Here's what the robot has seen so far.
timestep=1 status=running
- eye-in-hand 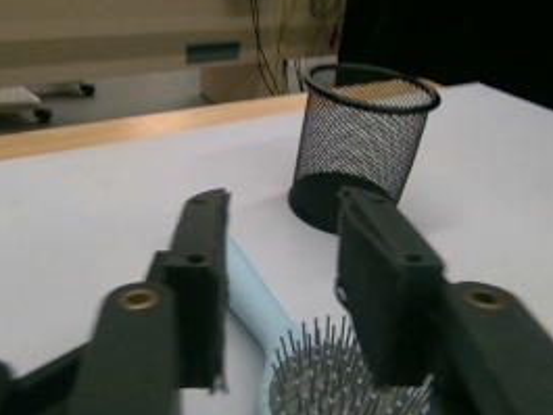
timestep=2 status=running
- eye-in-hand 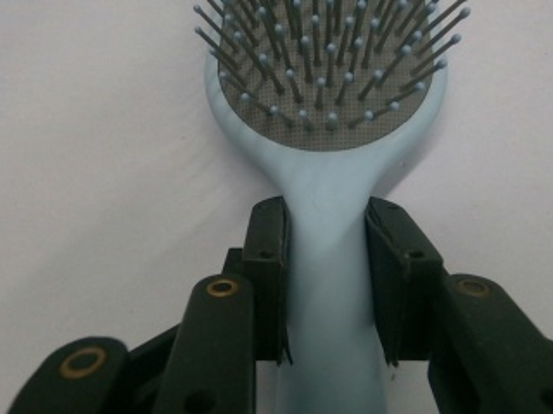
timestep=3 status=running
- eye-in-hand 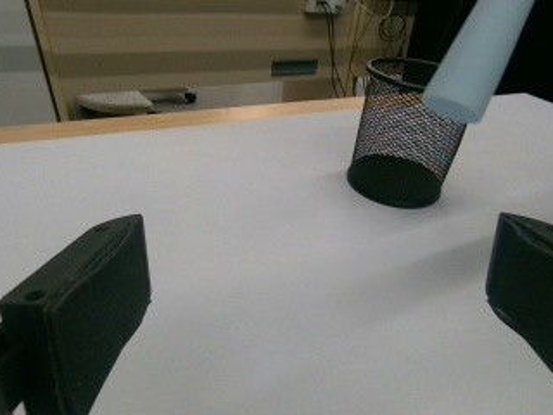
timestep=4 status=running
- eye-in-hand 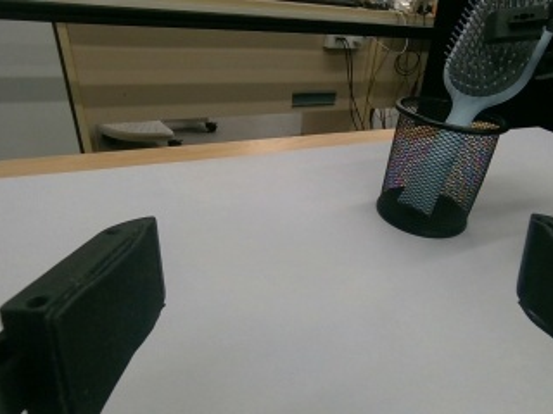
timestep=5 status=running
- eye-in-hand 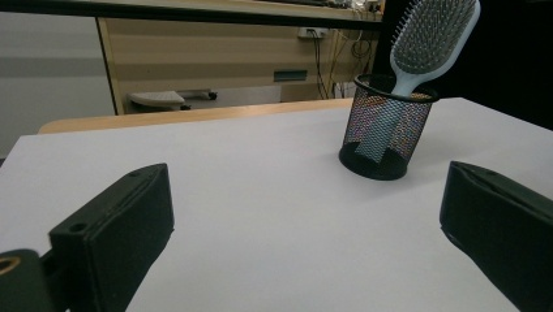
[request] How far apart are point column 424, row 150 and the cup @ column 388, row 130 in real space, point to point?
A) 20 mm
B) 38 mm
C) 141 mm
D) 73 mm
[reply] C) 141 mm
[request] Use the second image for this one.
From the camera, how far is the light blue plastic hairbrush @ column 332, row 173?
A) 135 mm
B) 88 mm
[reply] B) 88 mm
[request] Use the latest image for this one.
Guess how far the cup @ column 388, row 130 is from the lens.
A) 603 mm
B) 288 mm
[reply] B) 288 mm
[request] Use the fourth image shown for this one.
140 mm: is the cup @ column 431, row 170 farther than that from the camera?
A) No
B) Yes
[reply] B) Yes
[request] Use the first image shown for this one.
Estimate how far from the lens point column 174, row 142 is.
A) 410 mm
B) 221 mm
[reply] A) 410 mm
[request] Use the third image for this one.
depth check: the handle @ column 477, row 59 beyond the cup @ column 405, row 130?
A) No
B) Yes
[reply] A) No
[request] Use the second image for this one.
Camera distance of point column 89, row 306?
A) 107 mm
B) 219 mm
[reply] A) 107 mm
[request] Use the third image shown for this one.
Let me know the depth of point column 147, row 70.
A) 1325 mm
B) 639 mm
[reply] A) 1325 mm
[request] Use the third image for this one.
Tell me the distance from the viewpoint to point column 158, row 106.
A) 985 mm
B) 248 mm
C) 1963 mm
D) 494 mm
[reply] C) 1963 mm
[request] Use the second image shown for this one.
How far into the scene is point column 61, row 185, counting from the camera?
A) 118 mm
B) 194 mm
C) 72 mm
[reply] A) 118 mm
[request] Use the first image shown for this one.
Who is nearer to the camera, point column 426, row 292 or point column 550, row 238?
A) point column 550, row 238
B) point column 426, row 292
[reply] B) point column 426, row 292
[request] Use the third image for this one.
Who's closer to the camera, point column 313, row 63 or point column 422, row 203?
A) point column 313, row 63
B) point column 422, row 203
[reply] B) point column 422, row 203
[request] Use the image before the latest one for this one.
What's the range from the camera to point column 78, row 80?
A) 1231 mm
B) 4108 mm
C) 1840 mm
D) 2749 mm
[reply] A) 1231 mm
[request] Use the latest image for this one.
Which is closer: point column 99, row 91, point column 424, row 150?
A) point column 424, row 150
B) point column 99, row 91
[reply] A) point column 424, row 150
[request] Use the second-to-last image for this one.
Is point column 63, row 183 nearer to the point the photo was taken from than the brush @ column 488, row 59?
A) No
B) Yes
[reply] A) No
